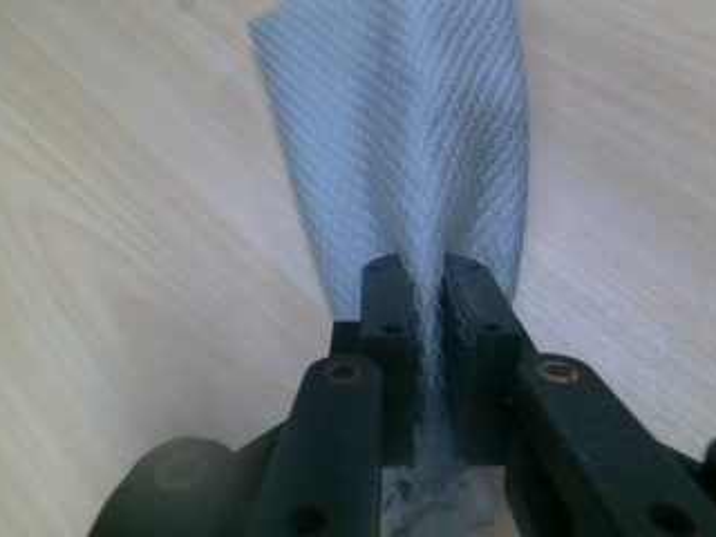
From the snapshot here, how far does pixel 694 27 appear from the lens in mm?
126

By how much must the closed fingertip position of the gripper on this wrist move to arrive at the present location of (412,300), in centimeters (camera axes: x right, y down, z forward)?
(-0.3, 0.0, -2.2)

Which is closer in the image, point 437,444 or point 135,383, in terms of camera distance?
point 437,444

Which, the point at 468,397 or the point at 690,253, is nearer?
the point at 468,397

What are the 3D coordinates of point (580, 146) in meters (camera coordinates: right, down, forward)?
(0.058, -0.032, 0.124)

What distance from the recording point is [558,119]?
127 millimetres

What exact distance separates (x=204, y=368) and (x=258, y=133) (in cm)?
6.8

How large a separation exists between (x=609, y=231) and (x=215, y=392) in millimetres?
107

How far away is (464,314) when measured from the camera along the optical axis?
0.258 ft

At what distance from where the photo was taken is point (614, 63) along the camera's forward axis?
12.7 cm

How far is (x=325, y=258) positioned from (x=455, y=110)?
1.71 inches

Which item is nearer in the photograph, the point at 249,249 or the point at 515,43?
the point at 515,43

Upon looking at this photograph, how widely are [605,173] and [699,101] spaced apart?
0.102ft

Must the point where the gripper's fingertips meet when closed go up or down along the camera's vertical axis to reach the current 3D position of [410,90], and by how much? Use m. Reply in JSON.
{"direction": "up", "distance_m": 0.042}

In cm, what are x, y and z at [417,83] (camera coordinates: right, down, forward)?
(1.2, -3.7, 9.6)

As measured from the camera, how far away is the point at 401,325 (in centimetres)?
7.7

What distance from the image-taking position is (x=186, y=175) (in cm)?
14.4

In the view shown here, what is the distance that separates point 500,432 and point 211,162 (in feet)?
0.360

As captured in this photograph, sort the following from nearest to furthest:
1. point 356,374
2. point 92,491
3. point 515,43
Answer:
1. point 356,374
2. point 515,43
3. point 92,491

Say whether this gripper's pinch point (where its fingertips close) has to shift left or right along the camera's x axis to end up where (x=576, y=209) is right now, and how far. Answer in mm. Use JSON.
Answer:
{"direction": "right", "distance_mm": 41}

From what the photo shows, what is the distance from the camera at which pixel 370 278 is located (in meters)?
0.089

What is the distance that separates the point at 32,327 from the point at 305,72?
4.14 inches

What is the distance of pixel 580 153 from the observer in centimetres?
12.3

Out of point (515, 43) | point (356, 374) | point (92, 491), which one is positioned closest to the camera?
point (356, 374)

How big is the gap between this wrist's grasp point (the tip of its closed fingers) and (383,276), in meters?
0.025

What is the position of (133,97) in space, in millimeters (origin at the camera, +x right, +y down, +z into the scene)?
(-71, -54, 155)

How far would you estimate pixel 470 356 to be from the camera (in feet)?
0.245
